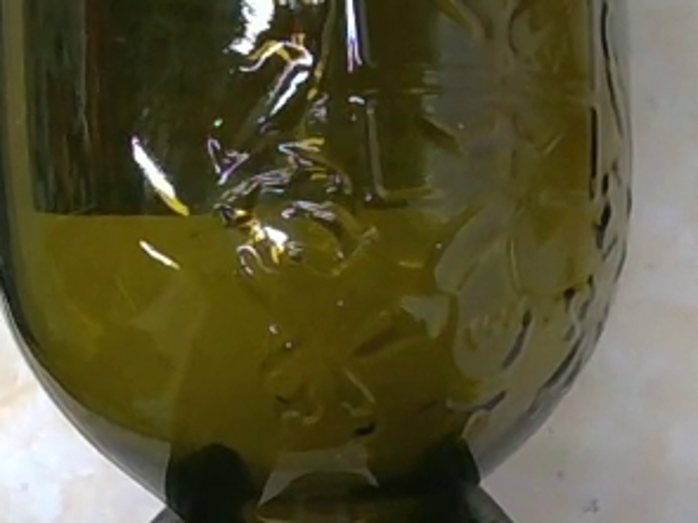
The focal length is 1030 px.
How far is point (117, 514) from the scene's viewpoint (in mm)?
188

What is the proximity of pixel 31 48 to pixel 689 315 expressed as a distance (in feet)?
0.435

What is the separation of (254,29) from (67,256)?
32 millimetres

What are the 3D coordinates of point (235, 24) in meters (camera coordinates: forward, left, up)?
(0.106, 0.011, 0.023)

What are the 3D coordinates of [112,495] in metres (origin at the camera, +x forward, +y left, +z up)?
(0.188, 0.044, -0.044)

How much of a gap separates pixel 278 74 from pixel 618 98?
0.044 m

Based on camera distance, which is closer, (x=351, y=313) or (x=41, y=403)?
(x=351, y=313)

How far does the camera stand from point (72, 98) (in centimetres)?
11.1

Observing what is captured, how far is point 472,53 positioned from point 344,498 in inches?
1.99

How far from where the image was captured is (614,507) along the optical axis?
0.191 m

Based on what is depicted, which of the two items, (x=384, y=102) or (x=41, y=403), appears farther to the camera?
(x=41, y=403)

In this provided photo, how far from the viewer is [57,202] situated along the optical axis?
114 mm

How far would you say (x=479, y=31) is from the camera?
4.32 inches

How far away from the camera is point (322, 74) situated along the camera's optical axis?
0.106m

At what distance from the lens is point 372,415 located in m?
0.111

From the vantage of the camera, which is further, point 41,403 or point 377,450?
point 41,403

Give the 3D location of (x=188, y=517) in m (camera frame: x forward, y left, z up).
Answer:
(0.120, 0.019, -0.030)

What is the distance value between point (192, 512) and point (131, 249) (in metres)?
0.032

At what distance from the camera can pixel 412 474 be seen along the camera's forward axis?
0.115 m

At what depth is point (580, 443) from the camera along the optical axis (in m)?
0.192
